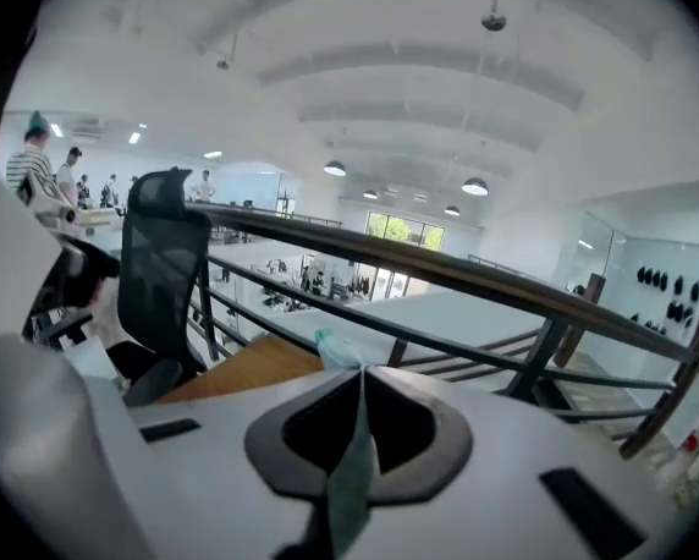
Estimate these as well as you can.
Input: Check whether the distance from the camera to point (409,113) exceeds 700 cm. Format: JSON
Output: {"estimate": false}
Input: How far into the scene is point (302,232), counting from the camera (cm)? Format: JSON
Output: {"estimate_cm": 51.9}
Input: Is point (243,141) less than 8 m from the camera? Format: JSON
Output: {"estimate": true}
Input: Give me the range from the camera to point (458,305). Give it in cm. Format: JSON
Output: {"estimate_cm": 178.9}
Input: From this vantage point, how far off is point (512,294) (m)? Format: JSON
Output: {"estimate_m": 0.335}
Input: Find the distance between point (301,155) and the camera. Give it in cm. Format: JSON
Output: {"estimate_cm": 466.3}
